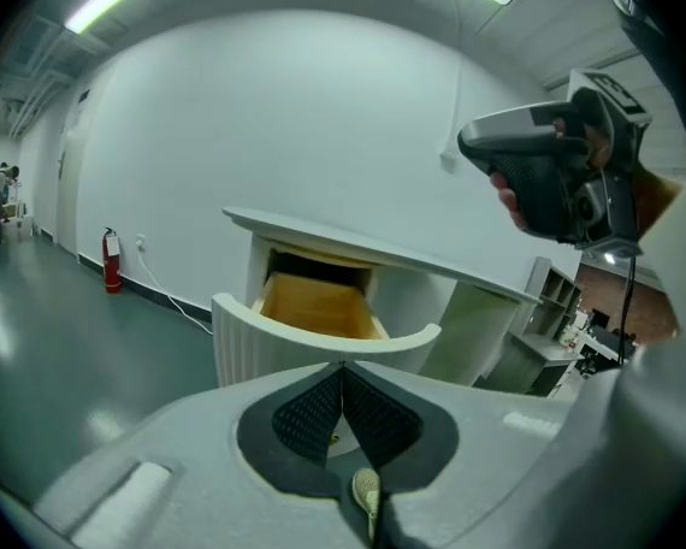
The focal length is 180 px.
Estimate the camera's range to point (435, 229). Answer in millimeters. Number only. 887
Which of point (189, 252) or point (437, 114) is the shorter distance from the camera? point (437, 114)
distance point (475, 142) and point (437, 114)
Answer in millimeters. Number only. 1041
